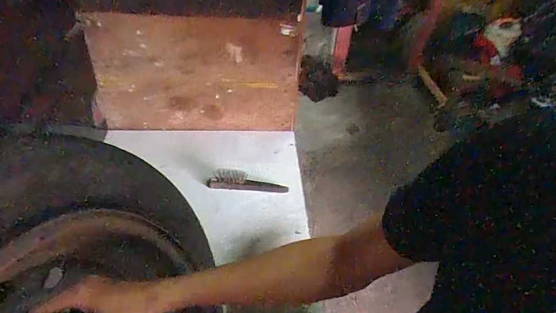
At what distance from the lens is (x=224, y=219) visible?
86.4 cm

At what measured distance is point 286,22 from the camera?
33.03 inches

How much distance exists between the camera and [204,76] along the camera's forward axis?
97.6 centimetres

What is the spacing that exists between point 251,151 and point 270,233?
10.27 inches

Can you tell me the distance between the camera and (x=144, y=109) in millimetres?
1021

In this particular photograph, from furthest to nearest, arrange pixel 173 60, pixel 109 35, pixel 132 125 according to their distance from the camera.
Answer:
1. pixel 132 125
2. pixel 173 60
3. pixel 109 35

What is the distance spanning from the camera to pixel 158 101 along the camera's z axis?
101.7 cm

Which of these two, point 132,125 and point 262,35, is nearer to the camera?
point 262,35

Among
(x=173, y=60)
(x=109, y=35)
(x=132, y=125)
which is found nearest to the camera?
(x=109, y=35)

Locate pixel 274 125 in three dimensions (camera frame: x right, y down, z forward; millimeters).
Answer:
(-10, -93, 1076)

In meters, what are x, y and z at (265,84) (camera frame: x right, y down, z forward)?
(-0.036, -0.197, 0.977)

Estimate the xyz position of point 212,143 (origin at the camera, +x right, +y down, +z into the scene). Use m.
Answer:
(-0.190, -0.038, 1.019)

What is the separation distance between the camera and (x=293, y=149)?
103.6 cm

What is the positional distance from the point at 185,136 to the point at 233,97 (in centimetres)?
17.6

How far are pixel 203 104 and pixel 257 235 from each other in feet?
1.475

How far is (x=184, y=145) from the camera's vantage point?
961 millimetres

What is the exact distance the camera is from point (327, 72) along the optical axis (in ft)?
2.183

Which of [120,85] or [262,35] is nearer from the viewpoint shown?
[262,35]

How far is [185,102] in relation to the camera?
106.6 cm

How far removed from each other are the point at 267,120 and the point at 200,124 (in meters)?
0.201

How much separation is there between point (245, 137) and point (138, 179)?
1.876 ft

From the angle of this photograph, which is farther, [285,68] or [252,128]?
[252,128]

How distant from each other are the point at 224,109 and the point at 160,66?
0.209 meters
